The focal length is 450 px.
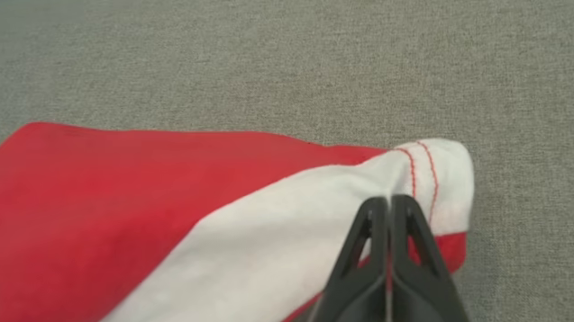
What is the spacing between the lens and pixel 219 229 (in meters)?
0.119

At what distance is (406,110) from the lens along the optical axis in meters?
0.222

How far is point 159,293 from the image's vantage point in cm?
12.9

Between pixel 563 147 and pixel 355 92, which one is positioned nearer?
pixel 563 147

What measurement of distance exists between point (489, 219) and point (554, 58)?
0.095 meters

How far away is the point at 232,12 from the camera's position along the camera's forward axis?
0.309 meters

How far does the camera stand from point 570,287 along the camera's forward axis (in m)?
0.161

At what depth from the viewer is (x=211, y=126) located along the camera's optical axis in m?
0.258

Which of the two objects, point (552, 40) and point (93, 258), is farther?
point (552, 40)

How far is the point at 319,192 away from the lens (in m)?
0.111

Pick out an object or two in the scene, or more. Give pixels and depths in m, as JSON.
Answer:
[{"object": "garment", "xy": [66, 256], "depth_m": 0.140}]

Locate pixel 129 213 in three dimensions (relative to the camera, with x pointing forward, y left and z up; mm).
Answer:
(137, 44, -15)

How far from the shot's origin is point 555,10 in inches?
8.68

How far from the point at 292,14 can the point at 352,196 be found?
0.205 metres

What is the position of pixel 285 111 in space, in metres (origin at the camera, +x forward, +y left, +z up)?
(0.246, 0.000, 0.026)

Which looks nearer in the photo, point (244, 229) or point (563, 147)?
point (244, 229)

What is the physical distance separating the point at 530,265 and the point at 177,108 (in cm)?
20.7

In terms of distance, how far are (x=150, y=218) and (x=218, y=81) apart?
15.6 centimetres
